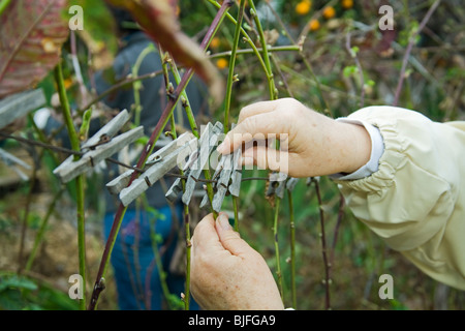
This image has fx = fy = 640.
What distance is the blue jeans from the camera at, in metres? Tell me briefly. It's roughly 2.54 m from the lens.
